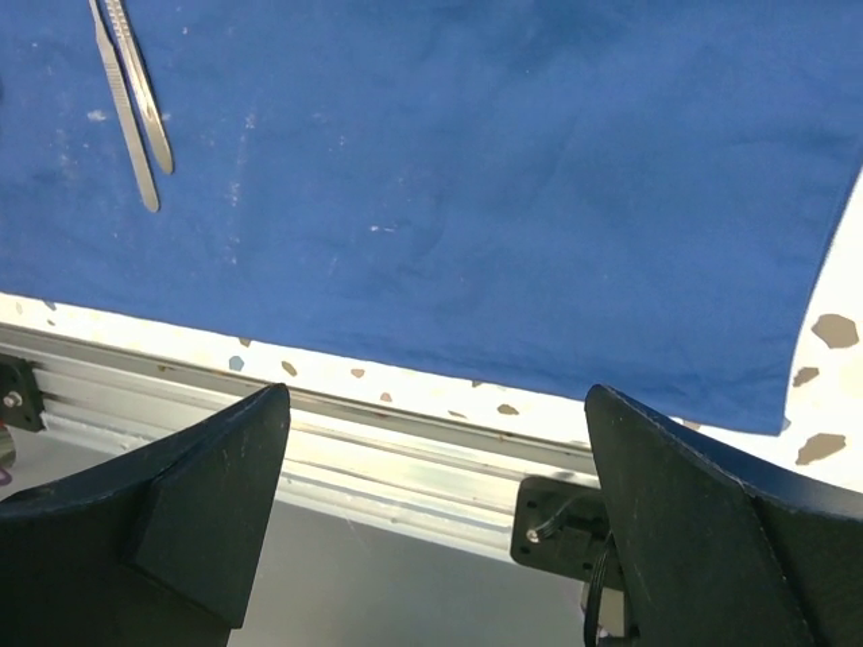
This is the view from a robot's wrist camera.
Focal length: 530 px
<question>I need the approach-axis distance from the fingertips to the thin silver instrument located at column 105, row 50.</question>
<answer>Approximately 0.217 m.</answer>
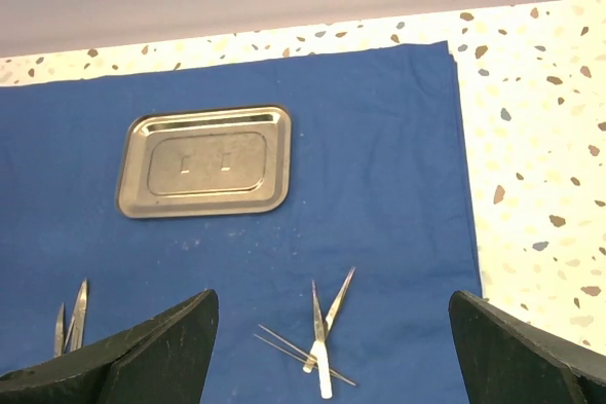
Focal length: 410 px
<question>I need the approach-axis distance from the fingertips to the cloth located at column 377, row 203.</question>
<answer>Approximately 0.293 m.</answer>
